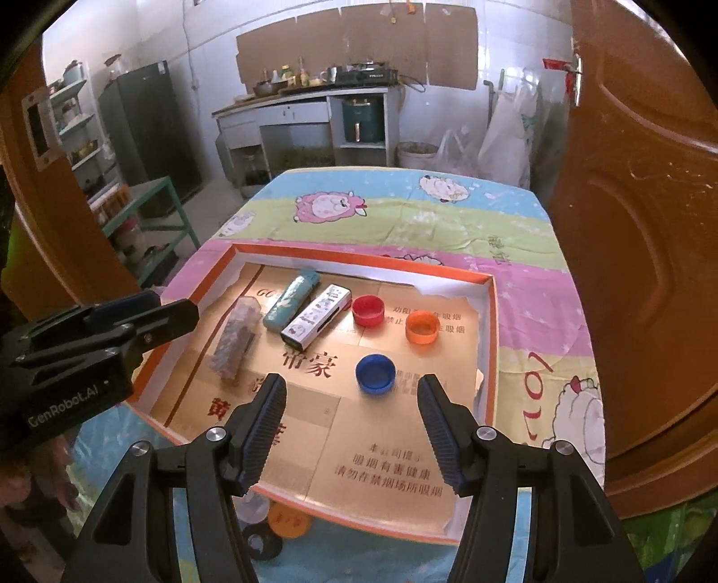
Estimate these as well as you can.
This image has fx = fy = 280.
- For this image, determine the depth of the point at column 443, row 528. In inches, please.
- 5.4 in
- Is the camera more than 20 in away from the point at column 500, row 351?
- no
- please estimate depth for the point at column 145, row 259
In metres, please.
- 1.384 m
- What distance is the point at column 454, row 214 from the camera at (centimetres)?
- 37.8 cm
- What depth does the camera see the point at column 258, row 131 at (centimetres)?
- 146.0 cm
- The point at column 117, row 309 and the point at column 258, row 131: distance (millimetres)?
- 1815 mm
